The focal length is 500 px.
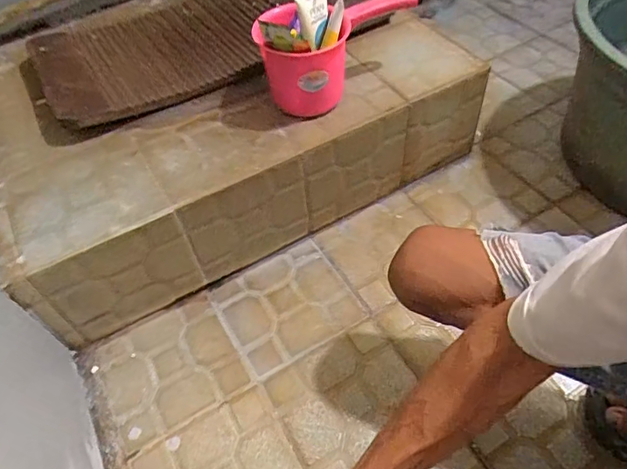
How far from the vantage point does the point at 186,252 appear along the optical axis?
2.504 feet

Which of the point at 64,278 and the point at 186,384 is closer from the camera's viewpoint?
the point at 64,278

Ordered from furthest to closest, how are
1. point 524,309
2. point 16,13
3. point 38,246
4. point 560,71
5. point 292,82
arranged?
point 560,71 > point 16,13 > point 292,82 > point 38,246 > point 524,309

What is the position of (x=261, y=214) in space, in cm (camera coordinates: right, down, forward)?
(-8.4, -3.2, 79.4)

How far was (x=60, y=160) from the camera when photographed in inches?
30.97

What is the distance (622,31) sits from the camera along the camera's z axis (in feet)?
2.747

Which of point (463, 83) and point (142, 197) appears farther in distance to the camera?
point (463, 83)

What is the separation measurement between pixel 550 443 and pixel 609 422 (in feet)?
0.271

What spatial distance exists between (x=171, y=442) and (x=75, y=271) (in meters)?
0.270

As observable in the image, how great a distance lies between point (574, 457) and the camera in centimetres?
64.4

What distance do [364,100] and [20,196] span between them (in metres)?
0.545

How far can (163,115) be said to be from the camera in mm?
810

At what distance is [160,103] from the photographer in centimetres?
81.2

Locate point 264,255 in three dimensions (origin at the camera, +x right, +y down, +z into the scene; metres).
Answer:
(-0.085, 0.036, 0.862)

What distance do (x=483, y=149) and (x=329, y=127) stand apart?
366mm

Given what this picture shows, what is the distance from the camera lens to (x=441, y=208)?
0.913m

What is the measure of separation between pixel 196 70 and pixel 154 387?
521mm

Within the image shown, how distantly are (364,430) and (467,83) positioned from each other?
1.824 feet

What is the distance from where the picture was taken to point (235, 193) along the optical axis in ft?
2.357

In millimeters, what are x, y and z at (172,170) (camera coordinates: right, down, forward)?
(-215, -98, 757)

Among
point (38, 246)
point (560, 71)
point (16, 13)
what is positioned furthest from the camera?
point (560, 71)

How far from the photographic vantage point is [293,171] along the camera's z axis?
758mm

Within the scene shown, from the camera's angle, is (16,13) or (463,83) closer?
(463,83)
